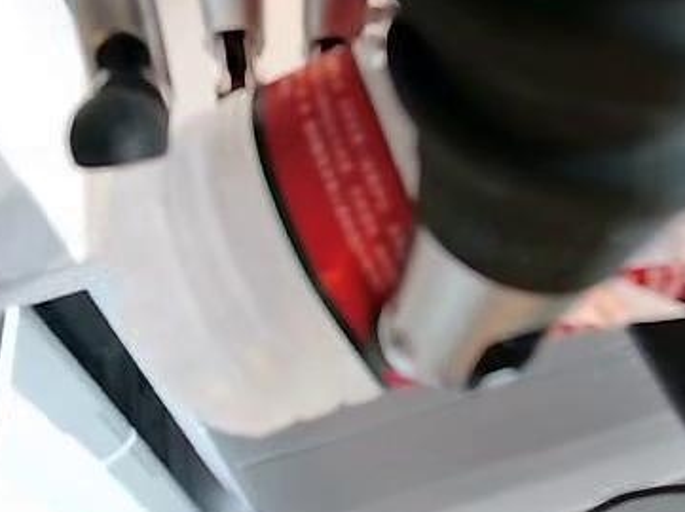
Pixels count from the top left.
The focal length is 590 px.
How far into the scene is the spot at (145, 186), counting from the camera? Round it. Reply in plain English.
Around 0.11 m.
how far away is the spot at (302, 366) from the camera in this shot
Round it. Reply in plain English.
That's 0.11 m.
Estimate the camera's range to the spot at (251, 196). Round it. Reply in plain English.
0.11 m or so.
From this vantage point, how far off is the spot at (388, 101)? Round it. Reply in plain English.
0.10 m from the camera.
